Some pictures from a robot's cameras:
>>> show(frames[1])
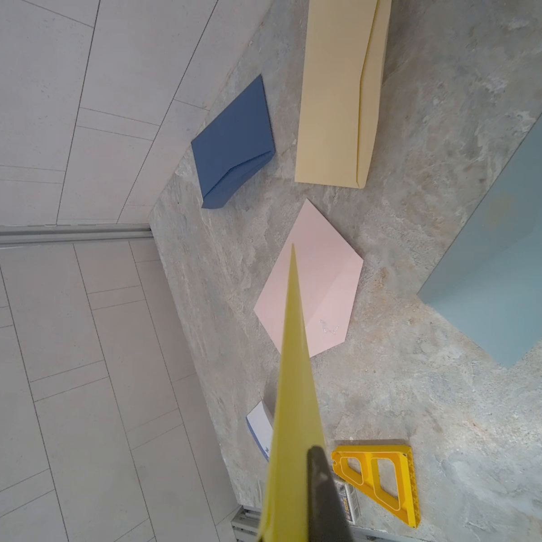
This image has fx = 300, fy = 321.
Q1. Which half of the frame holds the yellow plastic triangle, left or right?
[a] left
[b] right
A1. b

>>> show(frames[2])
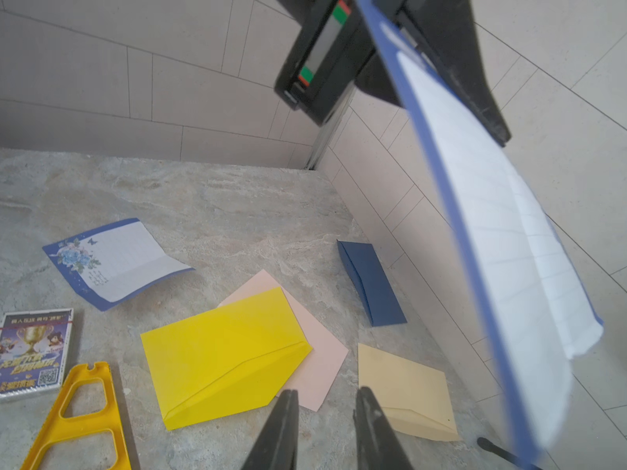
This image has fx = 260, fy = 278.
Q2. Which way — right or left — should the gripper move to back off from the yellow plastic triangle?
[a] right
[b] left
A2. a

